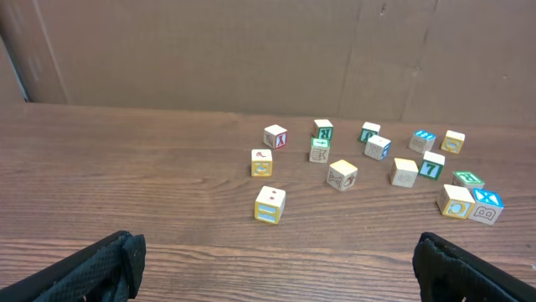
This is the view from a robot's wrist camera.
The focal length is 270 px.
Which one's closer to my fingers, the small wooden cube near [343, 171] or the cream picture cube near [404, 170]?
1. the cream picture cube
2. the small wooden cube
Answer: 2.
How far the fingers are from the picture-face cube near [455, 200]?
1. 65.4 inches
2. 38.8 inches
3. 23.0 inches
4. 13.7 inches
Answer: 4.
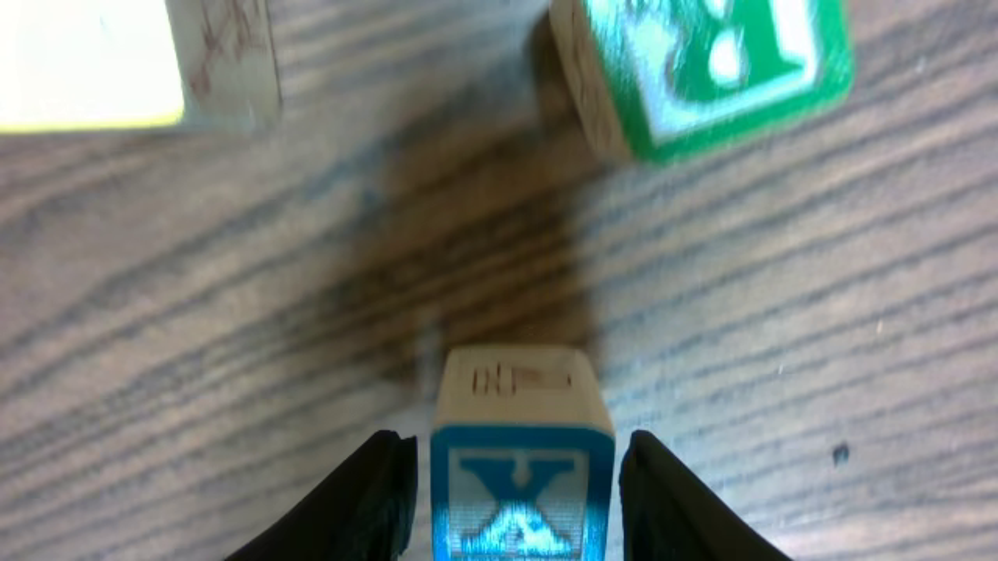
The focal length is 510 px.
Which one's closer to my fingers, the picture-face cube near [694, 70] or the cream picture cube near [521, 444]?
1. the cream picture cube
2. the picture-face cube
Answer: 1.
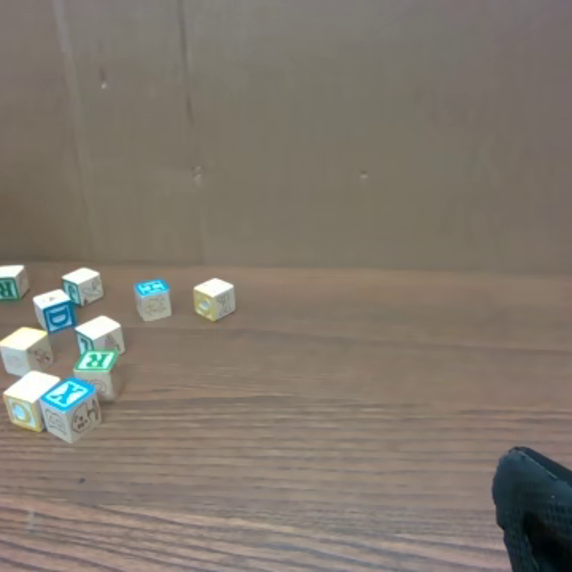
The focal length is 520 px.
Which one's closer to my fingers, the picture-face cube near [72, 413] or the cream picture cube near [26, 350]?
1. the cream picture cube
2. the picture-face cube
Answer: 2.
